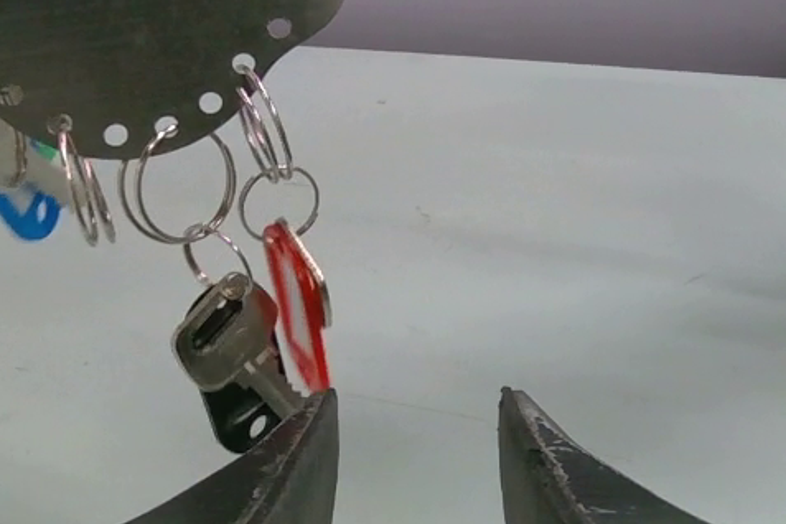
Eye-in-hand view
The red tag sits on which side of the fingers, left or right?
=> left
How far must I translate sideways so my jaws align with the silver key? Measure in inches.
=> 1.7 to the left
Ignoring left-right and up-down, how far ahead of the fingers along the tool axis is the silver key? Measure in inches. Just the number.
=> 0.6
